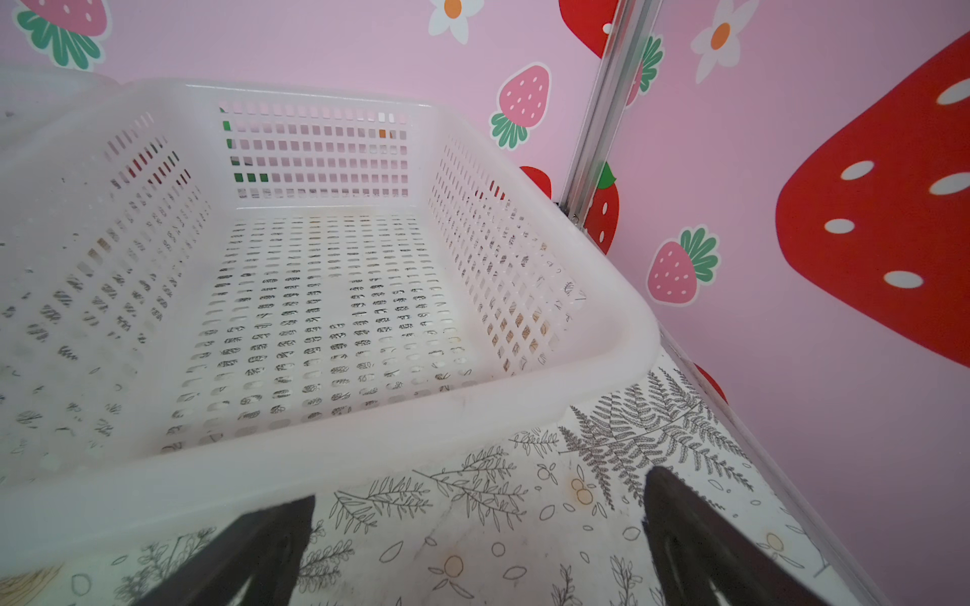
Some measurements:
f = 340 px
> What's the remaining forward stroke to the floral-printed table cover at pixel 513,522?
(A) 0.04 m
(B) 0.09 m
(C) 0.02 m
(D) 0.01 m
(A)
> Is the gripper lined up with the floral-printed table cover to within 0.04 m?
(A) Yes
(B) No
(B)
> What left-right shift would put the TCP in line with the white basket at pixel 217,308?
(A) right: 0.18 m
(B) left: 0.18 m
(B)
> how far ahead along the gripper direction is the white basket at pixel 217,308
(A) 0.15 m
(B) 0.32 m
(A)
